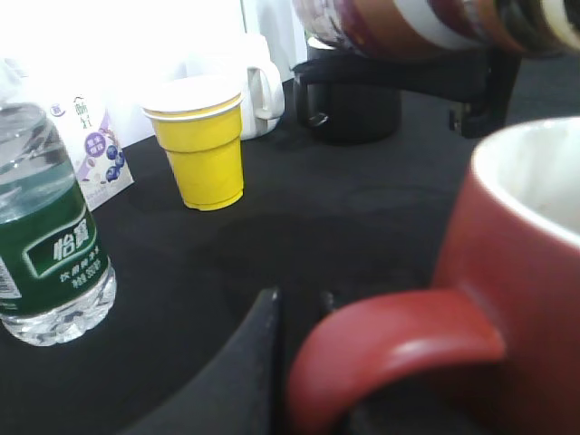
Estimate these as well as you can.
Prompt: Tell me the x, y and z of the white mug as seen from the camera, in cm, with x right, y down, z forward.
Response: (-4.4, -13.3, 41.5)

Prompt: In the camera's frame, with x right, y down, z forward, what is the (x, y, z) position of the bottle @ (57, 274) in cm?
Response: (-11.0, 3.4, 21.2)

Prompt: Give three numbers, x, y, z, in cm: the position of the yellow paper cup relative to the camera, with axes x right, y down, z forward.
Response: (-6.2, -5.8, 28.9)

